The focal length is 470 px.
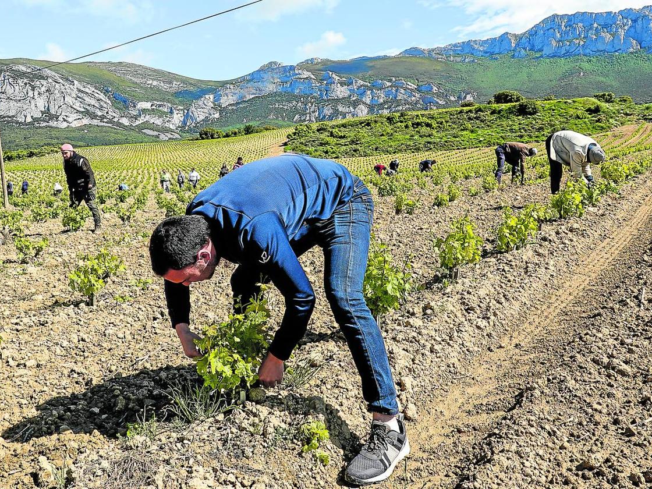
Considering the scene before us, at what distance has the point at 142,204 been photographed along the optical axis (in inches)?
662

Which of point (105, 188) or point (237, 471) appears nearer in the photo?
point (237, 471)

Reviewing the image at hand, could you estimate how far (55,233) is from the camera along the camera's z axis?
37.4ft

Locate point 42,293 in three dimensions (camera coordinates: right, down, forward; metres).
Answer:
(-3.91, 0.67, 6.49)

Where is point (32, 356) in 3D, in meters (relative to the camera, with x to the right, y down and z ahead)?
(-2.55, 0.97, 4.09)

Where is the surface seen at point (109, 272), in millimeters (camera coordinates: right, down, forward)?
(-3057, 389, 6641)

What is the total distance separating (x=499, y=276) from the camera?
223 inches

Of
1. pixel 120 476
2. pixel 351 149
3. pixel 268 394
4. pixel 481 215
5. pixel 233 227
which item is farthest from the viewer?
pixel 351 149

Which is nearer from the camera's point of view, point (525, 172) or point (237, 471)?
point (237, 471)

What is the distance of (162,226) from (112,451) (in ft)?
4.92

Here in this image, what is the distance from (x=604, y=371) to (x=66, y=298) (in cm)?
614

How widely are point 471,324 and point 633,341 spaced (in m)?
1.34

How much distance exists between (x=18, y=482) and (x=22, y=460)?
18 cm

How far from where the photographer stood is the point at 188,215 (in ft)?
6.94

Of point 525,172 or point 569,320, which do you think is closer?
point 569,320

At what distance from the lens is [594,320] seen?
14.8 ft

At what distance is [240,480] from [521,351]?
2754 mm

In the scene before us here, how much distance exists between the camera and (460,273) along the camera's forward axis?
5852 millimetres

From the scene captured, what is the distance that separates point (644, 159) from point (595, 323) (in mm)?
15142

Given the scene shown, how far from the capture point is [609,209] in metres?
9.14

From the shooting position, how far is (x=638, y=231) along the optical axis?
7.83 m

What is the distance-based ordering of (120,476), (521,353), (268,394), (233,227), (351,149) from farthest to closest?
(351,149) > (521,353) > (268,394) > (120,476) > (233,227)

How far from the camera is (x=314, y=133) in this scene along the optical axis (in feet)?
244
